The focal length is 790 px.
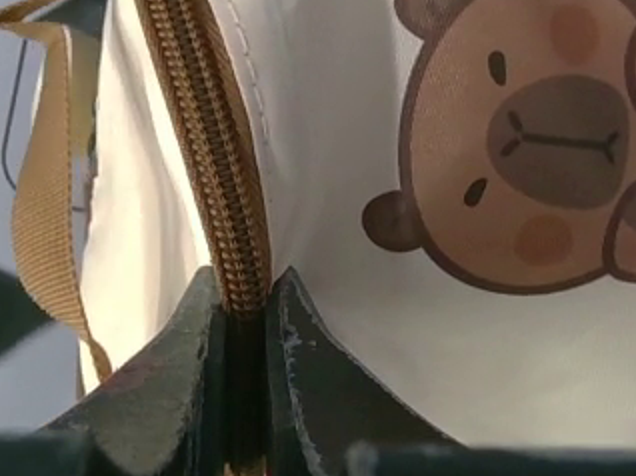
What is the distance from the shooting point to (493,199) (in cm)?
16.3

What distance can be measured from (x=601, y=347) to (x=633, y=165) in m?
0.040

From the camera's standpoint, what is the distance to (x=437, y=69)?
0.160 m

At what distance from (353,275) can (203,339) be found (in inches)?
2.21

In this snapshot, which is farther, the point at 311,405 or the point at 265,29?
the point at 265,29

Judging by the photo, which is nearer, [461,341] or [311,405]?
[311,405]

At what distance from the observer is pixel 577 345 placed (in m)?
0.172

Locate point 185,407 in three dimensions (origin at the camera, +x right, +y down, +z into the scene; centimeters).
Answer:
(-1.4, 1.8, 8.3)

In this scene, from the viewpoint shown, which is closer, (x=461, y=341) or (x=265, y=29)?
(x=265, y=29)

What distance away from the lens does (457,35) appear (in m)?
0.161

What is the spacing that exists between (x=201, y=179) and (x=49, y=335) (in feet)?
2.696

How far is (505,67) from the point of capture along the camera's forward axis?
163 mm

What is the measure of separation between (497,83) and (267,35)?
5.5 cm

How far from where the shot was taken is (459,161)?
16.0cm

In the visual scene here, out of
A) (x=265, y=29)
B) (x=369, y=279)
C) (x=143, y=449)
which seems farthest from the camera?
(x=369, y=279)

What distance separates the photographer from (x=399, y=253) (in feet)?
0.518

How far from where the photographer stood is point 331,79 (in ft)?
0.483

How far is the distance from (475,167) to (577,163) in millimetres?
24

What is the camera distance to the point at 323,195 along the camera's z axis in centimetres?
14.8

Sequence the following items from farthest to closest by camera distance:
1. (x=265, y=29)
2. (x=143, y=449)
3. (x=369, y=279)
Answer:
(x=369, y=279), (x=265, y=29), (x=143, y=449)

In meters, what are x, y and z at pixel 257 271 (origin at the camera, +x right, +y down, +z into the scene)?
(-0.009, 0.005, 0.119)

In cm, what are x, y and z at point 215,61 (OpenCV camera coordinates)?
(-1.6, -2.7, 11.8)
